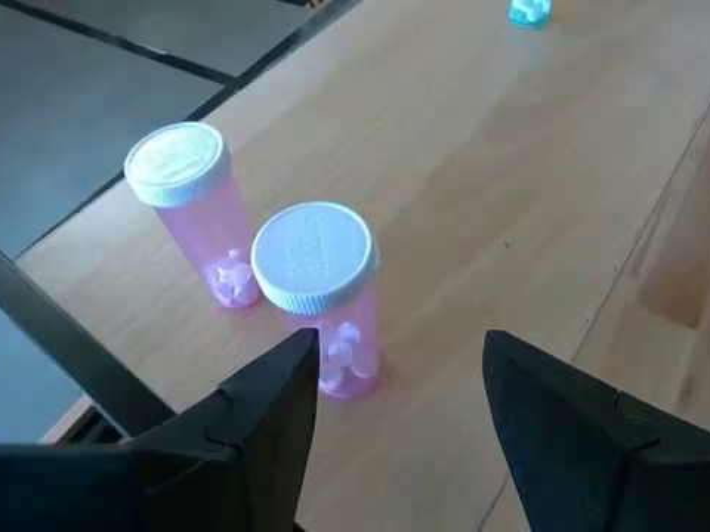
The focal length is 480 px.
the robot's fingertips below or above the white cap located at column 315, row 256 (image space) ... Below.
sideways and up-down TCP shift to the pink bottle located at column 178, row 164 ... Left: 5.8 centimetres, up: 3.9 centimetres.
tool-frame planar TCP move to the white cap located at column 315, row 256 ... Left: 2.1 centimetres, up: 2.4 centimetres.
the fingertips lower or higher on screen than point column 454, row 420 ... Higher.
